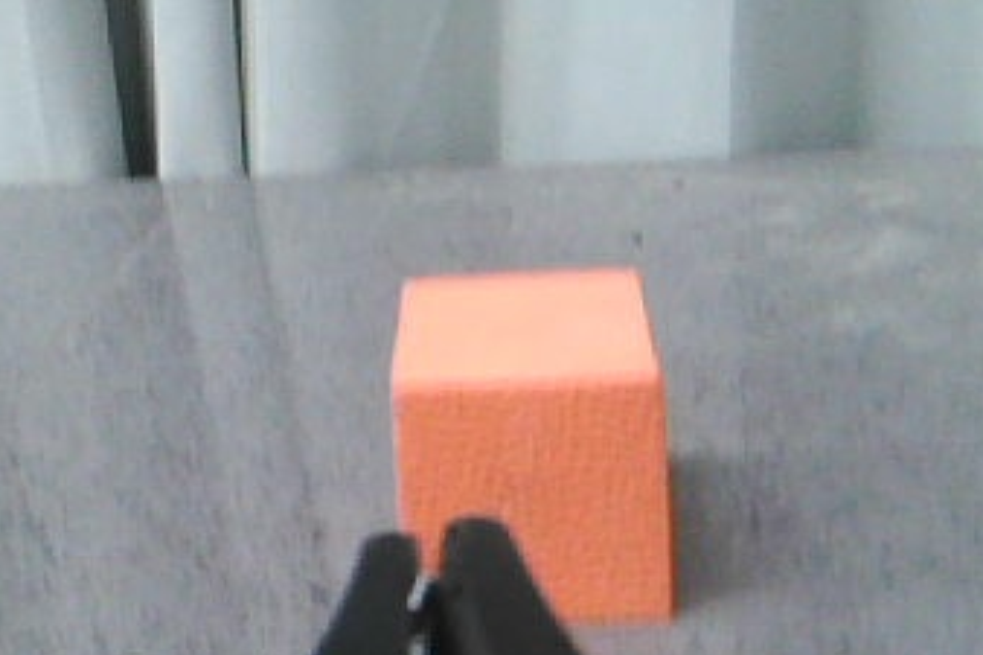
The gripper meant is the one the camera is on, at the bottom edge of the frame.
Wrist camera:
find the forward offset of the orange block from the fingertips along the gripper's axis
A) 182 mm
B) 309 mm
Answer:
A) 182 mm
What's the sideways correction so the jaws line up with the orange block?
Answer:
right 17 mm
